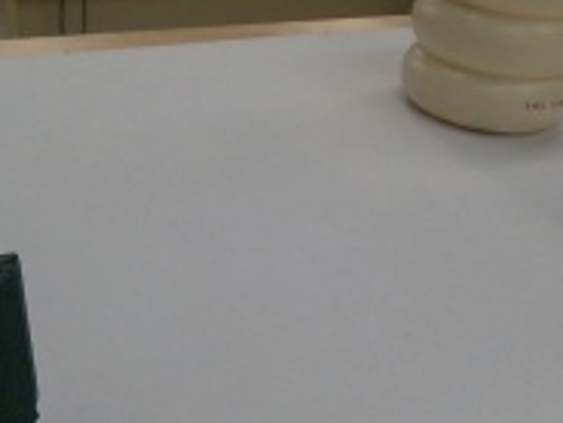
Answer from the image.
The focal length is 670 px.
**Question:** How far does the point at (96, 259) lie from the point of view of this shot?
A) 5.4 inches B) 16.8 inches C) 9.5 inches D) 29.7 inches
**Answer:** C)

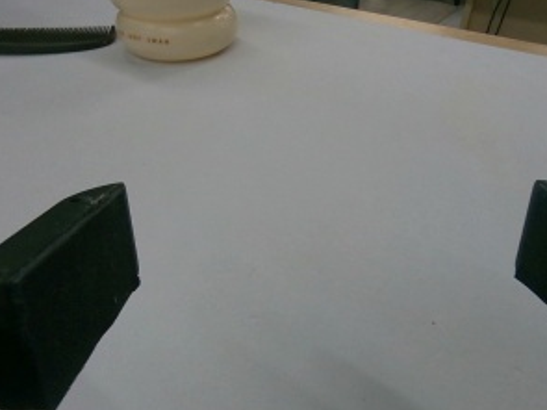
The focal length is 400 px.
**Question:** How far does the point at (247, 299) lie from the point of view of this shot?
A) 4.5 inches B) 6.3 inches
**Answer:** B)

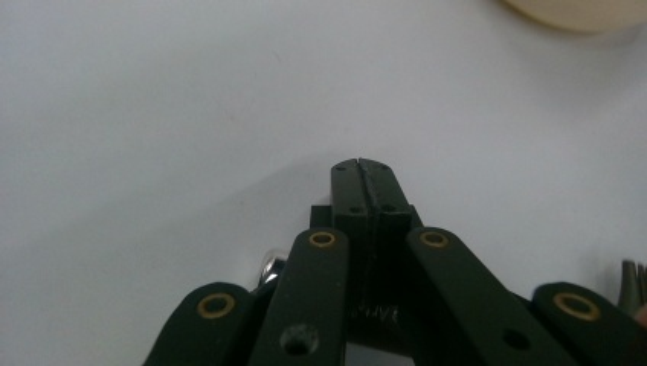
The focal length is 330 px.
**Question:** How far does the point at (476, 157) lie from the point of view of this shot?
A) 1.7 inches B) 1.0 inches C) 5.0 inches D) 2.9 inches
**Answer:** C)

